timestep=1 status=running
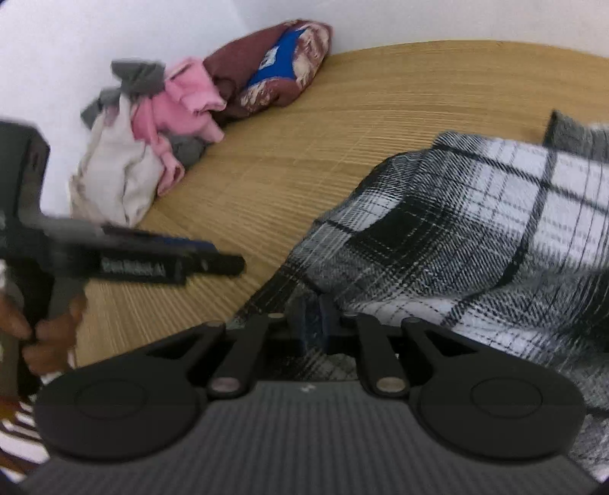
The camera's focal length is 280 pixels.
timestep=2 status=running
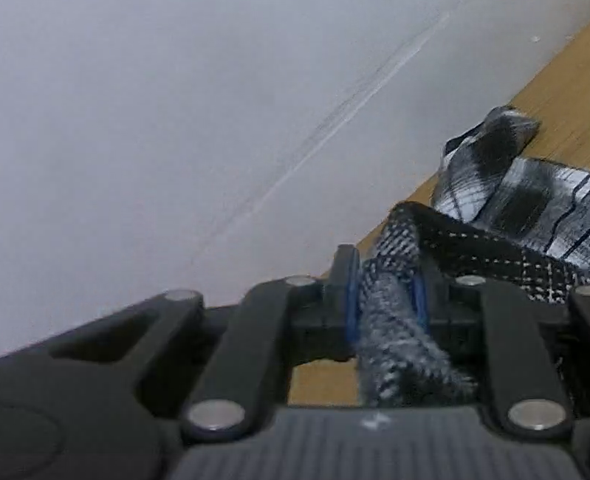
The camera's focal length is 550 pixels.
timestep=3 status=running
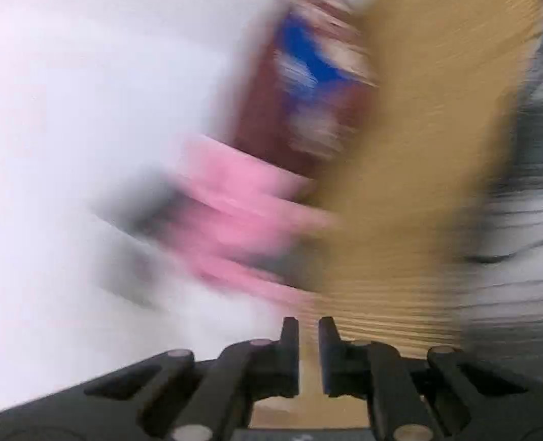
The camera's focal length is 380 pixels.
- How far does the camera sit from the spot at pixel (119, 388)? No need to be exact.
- 0.08 meters
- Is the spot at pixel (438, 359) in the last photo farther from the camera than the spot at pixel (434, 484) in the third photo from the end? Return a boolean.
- True
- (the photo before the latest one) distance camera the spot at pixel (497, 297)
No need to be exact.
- 0.10 meters
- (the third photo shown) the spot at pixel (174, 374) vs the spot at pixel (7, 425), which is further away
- The spot at pixel (174, 374)
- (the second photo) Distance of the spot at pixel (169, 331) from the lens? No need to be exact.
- 0.09 meters
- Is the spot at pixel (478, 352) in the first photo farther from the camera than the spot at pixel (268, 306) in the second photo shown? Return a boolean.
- False
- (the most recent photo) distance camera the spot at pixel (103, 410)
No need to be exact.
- 0.06 meters
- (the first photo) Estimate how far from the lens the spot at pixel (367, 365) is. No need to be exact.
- 0.07 meters
